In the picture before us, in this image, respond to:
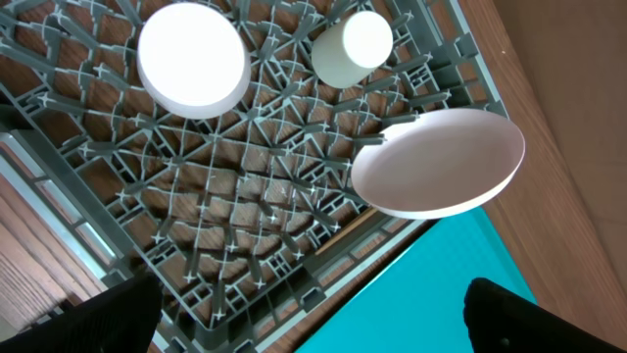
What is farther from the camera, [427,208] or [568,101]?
[568,101]

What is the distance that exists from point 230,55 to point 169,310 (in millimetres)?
319

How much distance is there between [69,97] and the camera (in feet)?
1.163

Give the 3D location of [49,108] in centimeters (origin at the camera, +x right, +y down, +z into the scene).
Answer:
(-29.2, -7.6, 34.7)

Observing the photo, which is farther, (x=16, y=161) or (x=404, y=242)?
(x=404, y=242)

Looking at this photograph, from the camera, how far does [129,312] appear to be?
8.0cm

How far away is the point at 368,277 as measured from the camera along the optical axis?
19.32 inches

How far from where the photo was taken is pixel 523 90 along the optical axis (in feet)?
1.811

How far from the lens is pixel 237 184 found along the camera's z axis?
412 millimetres

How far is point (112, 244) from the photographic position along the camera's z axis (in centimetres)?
32.6

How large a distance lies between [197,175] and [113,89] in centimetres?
13.6

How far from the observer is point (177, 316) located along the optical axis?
15.48 inches

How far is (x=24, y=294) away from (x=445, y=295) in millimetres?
586

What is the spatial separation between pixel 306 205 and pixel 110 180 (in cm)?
24.2

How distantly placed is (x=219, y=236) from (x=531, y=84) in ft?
1.884

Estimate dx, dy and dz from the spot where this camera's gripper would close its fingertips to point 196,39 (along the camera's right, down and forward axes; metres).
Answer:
(-0.105, -0.157, 0.189)

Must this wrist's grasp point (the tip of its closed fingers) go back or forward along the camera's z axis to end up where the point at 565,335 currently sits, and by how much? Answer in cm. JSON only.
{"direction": "back", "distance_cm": 3.4}

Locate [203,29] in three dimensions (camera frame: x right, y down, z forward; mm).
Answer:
(-100, -133, 285)

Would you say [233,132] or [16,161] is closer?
[16,161]

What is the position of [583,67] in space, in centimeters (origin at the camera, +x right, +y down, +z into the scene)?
(39.5, -16.2, 46.2)

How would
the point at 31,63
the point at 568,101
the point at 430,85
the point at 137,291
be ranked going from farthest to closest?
1. the point at 568,101
2. the point at 430,85
3. the point at 31,63
4. the point at 137,291

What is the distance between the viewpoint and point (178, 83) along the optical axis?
0.286 m

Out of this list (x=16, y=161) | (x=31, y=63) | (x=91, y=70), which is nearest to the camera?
(x=16, y=161)

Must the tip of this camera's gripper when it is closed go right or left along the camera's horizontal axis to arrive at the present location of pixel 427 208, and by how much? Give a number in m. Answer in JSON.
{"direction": "right", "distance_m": 0.108}

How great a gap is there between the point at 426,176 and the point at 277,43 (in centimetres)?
23.1

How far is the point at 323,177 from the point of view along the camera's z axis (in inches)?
17.31

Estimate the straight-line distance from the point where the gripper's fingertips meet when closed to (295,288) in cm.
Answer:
32.1
